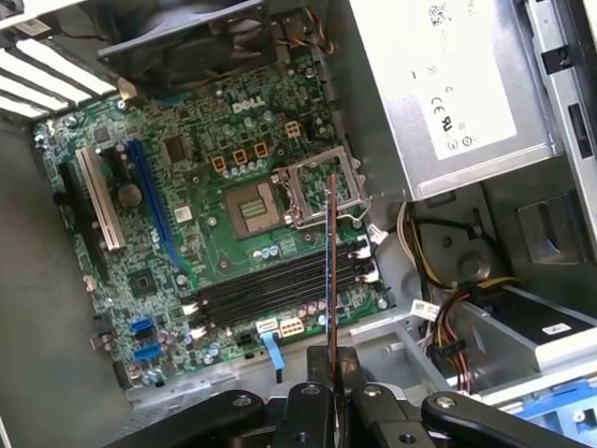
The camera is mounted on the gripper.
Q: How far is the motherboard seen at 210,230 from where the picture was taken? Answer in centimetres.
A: Close to 36.1 centimetres.
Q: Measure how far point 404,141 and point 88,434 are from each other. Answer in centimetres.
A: I'd say 30.3 centimetres.
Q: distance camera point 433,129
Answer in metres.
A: Looks like 0.214 metres.
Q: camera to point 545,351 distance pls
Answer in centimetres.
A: The depth is 21.7 centimetres.
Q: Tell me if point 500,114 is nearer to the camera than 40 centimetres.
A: yes
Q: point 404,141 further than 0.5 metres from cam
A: no
